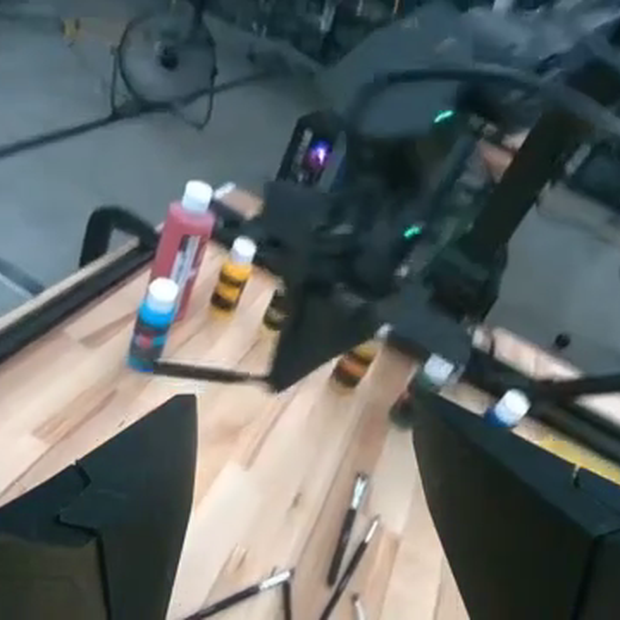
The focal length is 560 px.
Q: Is the blue bottle at pixel <157, 322> beyond where the jaws end up after a 800 mm advance along their pointing direction? (yes/no)
A: no
Q: left/right distance from the fingertips to the blue bottle at pixel <157, 322>
Report lengths in millimeters.
A: left: 117 mm
